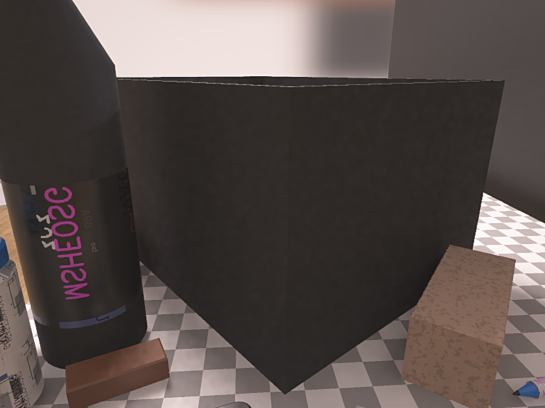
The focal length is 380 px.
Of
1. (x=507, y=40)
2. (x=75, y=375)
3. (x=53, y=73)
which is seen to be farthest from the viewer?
(x=507, y=40)

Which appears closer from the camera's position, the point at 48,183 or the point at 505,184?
the point at 48,183

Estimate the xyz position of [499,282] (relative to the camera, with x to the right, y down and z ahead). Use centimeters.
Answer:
(19.2, 6.7, 32.5)

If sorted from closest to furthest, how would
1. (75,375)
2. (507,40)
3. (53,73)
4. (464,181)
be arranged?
(53,73)
(75,375)
(464,181)
(507,40)

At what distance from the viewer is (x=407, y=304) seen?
38.2 centimetres

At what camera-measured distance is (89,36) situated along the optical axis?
264mm

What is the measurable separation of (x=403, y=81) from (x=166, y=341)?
39.9 centimetres

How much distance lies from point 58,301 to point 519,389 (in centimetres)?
34.7

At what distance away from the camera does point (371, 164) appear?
0.282m

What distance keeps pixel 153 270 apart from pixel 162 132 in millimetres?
181

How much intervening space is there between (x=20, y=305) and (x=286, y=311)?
0.178 meters

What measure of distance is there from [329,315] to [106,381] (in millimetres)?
170

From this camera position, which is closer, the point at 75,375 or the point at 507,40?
the point at 75,375

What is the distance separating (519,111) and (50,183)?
2.625ft

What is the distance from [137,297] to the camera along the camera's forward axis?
332mm

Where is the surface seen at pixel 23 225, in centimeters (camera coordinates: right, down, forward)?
(-17.6, 1.5, 27.1)

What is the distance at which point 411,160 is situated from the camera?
0.317 m

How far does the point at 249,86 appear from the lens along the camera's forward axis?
0.241 m

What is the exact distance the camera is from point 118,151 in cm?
28.9

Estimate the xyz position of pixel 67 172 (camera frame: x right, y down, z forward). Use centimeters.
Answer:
(-13.9, -2.2, 26.1)

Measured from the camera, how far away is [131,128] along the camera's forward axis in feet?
1.357

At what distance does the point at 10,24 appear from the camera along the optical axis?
0.777 feet
